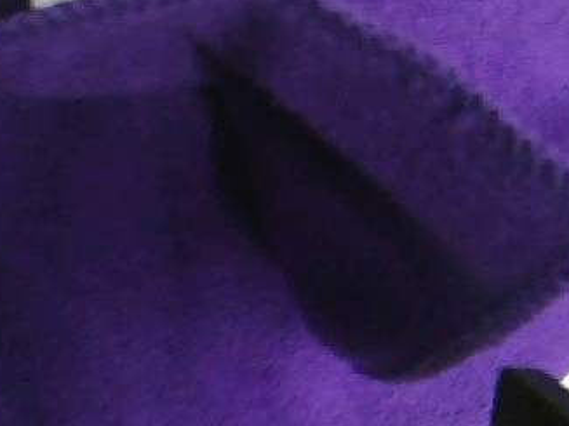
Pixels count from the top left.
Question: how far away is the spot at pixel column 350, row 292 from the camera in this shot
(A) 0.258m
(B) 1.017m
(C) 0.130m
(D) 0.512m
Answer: (C) 0.130m

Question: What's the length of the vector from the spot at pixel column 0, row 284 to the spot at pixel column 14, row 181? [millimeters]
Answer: 15mm

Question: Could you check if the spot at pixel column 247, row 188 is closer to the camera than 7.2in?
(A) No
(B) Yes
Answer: (B) Yes

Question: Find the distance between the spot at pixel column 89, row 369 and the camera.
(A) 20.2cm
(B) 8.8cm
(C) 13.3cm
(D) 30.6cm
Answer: (C) 13.3cm

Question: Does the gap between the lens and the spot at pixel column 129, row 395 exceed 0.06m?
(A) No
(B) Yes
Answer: (B) Yes

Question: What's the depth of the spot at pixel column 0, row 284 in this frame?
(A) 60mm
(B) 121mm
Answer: (B) 121mm

